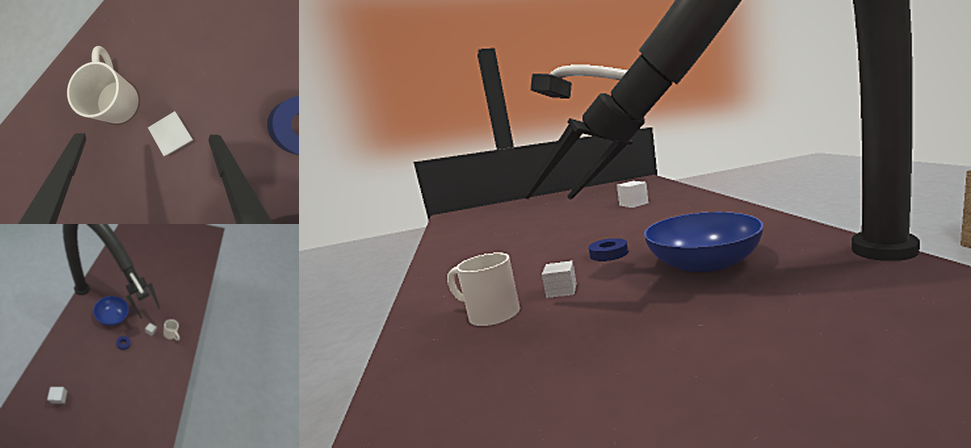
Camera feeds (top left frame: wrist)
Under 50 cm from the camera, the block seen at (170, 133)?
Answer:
Yes.
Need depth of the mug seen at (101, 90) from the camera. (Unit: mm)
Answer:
That's 313 mm.
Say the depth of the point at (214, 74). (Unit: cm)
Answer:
Estimated at 28.0 cm.
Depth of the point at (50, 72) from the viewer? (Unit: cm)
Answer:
Roughly 35.2 cm from the viewpoint.
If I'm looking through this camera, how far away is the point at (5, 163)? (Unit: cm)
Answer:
34.5 cm.
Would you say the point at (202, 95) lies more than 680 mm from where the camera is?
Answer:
No.
